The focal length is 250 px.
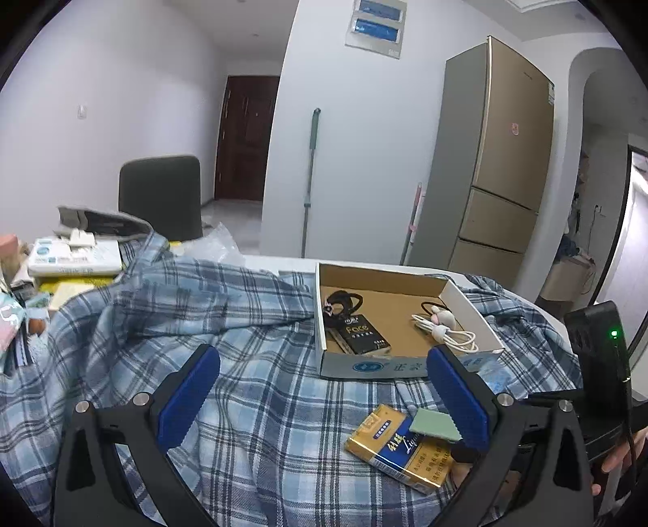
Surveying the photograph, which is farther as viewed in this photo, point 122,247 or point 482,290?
point 482,290

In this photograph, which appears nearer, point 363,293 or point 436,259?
point 363,293

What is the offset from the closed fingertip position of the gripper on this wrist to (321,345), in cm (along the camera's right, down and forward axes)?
(-0.1, 3.2, 9.4)

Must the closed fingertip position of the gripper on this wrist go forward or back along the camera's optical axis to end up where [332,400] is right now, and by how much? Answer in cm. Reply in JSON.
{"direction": "forward", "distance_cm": 8.5}

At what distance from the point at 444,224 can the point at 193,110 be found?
3041 mm

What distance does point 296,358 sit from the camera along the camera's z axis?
0.260m

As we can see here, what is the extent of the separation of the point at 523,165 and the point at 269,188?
4.483 feet

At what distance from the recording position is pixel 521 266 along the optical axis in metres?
1.204

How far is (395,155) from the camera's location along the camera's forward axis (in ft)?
4.202

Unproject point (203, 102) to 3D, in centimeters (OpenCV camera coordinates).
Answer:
(-160.5, -227.3, 244.9)

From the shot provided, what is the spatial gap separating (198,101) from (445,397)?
3.569 meters

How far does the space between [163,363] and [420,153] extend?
152.9cm

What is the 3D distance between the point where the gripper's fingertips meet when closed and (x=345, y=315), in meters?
0.166

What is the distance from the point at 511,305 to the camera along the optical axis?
35.7 cm

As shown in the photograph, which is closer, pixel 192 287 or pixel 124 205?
pixel 192 287

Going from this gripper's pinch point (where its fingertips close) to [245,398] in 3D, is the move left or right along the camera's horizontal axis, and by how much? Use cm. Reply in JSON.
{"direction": "left", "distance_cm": 6.6}

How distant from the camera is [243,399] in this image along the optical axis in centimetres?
18.3

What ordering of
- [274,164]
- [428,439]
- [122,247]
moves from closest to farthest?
[428,439] < [122,247] < [274,164]

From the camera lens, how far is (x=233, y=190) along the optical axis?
374.3 centimetres

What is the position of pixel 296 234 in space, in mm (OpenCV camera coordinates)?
(-163, -230, 1467)

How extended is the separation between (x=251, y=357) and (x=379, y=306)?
0.681ft

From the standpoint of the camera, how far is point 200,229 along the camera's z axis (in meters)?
1.030

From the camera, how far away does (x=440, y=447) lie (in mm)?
149

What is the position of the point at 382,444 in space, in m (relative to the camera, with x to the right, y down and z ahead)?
(0.046, 0.132, 0.156)

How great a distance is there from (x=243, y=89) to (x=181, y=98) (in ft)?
4.887

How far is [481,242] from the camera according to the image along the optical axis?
1.020 meters

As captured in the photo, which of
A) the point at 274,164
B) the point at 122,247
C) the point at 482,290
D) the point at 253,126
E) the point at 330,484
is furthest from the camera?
the point at 253,126
